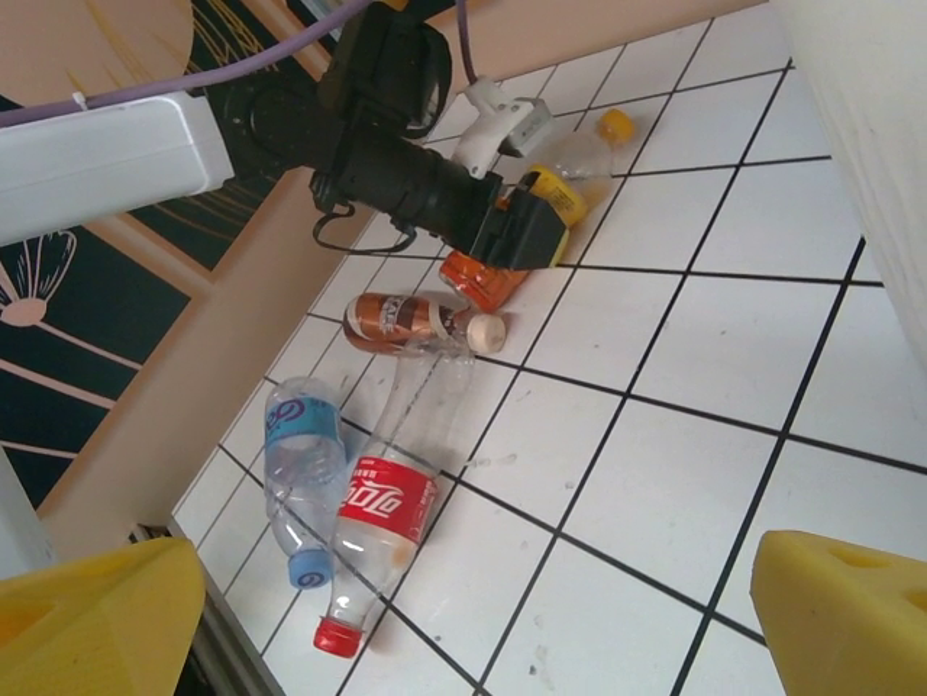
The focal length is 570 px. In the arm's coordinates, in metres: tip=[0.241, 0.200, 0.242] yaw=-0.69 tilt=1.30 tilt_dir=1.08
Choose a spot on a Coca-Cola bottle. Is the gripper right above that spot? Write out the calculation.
Coca-Cola bottle: at (391, 492)
Where the gripper would land: below the picture
Error right in the picture: about -0.194 m
Error up in the picture: about 0.168 m
Picture right, in the arm's axes = (cos(yaw), sin(yaw)) = (cos(-0.69), sin(-0.69)) = (0.771, -0.637)
Picture up, in the arm's axes = (-sin(yaw), cos(yaw)) = (0.637, 0.771)
Move = error right * picture right + error up * picture up = -0.194 * (0.771, -0.637) + 0.168 * (0.637, 0.771) = (-0.043, 0.253) m
Goal = tip + move = (0.241, 0.200) + (-0.043, 0.253) = (0.198, 0.453) m
Length of the move = sqrt((-0.043)^2 + 0.253^2) = 0.257 m
Lined up (within 0.02 m)? 0.257 >= 0.02, so no
